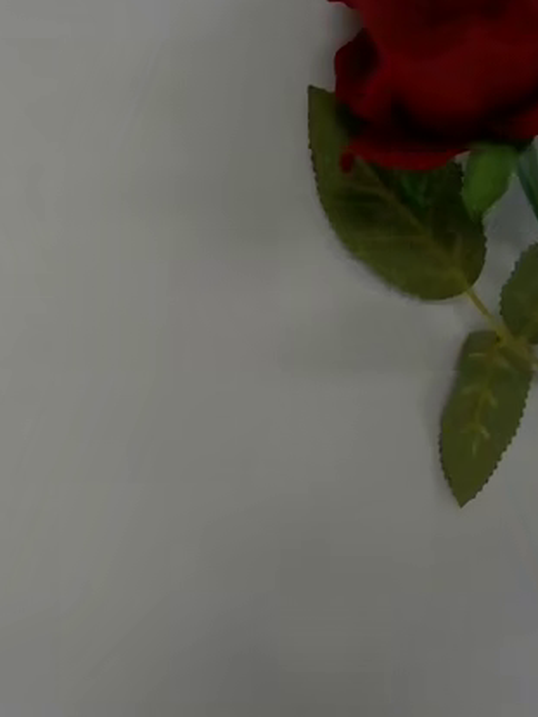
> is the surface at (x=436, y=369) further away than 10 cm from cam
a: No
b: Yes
b
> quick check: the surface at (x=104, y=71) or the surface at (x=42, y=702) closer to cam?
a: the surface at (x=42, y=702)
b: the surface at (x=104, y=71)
b
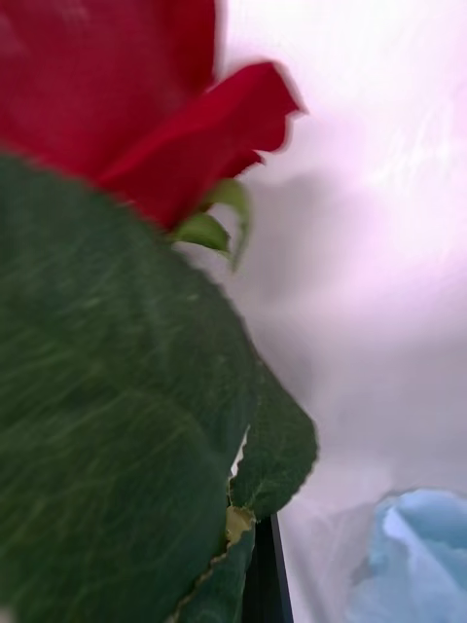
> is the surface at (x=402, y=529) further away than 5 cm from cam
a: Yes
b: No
a
